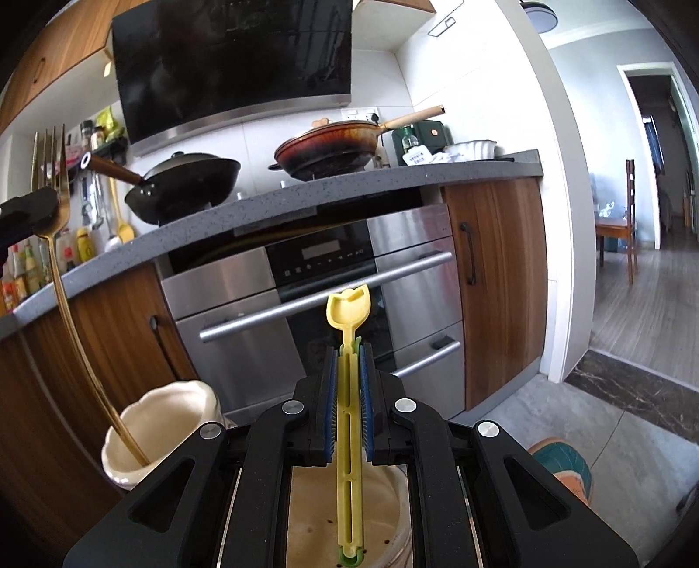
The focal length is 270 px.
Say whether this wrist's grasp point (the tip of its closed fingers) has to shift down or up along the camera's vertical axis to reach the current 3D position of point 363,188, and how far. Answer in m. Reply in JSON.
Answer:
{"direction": "up", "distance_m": 0.212}

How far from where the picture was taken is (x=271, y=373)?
47.9cm

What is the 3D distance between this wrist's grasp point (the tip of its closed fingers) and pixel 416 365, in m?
0.46

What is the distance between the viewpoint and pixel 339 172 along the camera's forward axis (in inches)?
27.14

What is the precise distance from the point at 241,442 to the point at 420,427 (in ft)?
0.18

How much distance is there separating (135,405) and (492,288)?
2.405 ft

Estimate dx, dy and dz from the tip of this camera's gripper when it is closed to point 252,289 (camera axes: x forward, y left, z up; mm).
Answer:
(311, 167, 35)

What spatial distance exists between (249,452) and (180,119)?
3.546 feet

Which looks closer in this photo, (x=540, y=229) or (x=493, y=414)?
(x=540, y=229)

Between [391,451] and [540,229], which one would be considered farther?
[540,229]

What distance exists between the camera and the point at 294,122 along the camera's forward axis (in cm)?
90.8

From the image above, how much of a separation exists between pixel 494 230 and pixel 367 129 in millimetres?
427

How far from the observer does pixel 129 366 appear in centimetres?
37.1

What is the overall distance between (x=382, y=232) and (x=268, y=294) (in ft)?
0.79

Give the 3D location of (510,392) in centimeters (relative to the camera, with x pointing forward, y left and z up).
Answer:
(79.5, -57.9, -37.3)

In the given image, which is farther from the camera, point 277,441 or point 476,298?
point 476,298

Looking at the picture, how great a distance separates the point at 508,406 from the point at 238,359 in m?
0.88

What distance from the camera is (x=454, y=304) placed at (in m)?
0.60

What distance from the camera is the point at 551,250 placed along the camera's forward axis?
2.281ft

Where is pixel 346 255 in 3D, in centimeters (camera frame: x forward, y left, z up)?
(48.8, 0.6, 6.1)

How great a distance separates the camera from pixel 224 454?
61 millimetres

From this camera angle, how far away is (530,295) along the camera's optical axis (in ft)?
2.37

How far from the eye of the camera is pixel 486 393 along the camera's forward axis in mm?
728

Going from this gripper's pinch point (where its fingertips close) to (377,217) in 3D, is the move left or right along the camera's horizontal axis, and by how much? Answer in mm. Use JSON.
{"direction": "right", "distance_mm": 52}

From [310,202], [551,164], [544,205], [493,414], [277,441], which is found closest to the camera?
[277,441]

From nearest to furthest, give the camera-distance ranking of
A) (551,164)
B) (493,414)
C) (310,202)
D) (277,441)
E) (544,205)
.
(277,441) → (310,202) → (551,164) → (544,205) → (493,414)

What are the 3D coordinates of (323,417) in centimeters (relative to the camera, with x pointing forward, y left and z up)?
(7.6, 0.8, -3.9)
